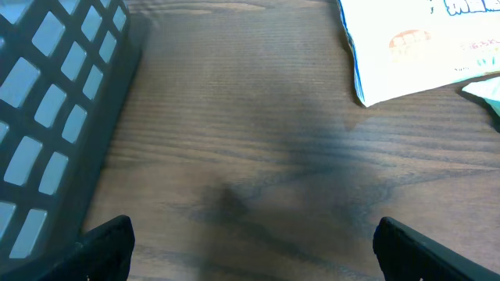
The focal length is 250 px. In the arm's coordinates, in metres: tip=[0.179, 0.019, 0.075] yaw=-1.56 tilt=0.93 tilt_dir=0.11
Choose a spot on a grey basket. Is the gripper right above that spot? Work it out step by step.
Grey basket: at (70, 53)
Where the gripper would land: (266, 247)
Offset right in the picture ≈ -0.119 m
Offset up in the picture ≈ 0.110 m
Picture right, in the arm's axes = (cos(yaw), sin(yaw)) = (cos(-1.56), sin(-1.56)) = (0.011, -1.000)
Picture up, in the arm's axes = (-sin(yaw), cos(yaw)) = (1.000, 0.011)
Move = offset right · picture right + offset up · picture up = -0.119 · (0.011, -1.000) + 0.110 · (1.000, 0.011) = (0.109, 0.120) m
New position = tip + move = (0.179, 0.019) + (0.109, 0.120) = (0.288, 0.139) m
Length of the move = √(0.109² + 0.120²) = 0.162 m
Lined up (within 0.02 m)? 0.162 ≥ 0.02, so no
